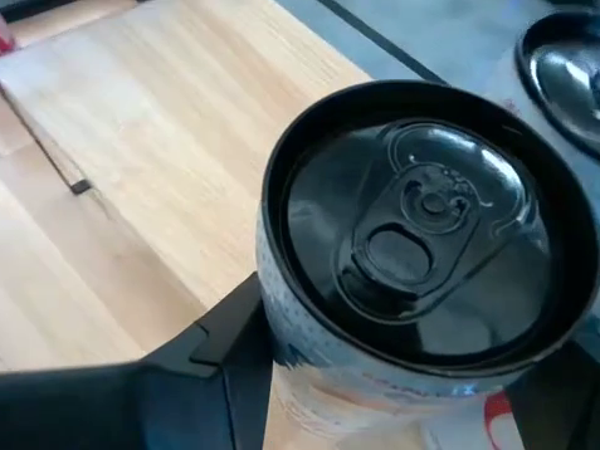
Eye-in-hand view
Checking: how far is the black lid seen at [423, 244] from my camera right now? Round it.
7 centimetres
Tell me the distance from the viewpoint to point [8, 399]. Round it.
4 centimetres
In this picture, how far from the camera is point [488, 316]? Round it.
7 centimetres
